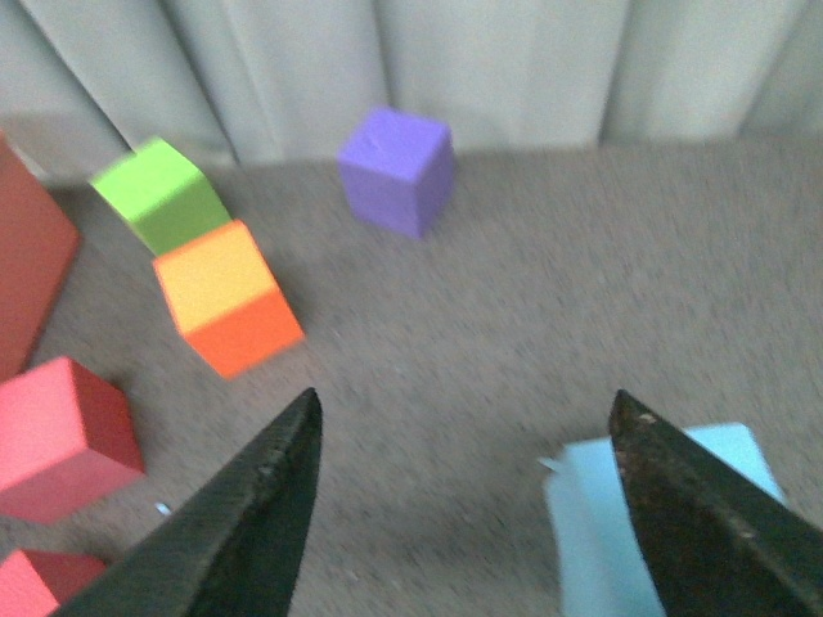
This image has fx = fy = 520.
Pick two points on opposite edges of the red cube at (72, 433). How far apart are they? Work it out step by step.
Real span ~ 8.8 cm
Endpoints: (72, 360), (72, 512)
Span in the image = 512 - 360 = 152 px
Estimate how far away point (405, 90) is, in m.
0.395
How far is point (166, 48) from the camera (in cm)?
36.8
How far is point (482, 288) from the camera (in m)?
0.359
